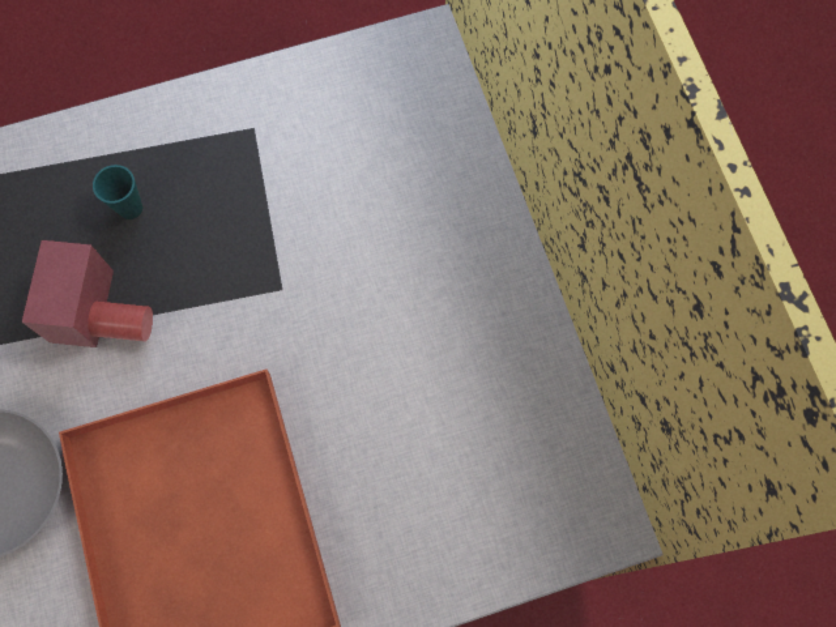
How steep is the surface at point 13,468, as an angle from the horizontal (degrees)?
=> 0 degrees
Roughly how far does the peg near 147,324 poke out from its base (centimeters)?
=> 6.1 cm
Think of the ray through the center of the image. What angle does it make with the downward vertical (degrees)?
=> 18 degrees
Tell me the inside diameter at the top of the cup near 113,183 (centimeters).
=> 4.4 cm
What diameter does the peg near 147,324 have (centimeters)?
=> 4.1 cm
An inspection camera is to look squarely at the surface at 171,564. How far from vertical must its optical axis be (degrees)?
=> 0 degrees
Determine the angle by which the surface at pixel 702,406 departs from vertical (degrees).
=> 0 degrees
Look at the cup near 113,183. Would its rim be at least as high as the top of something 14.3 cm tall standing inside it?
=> nope
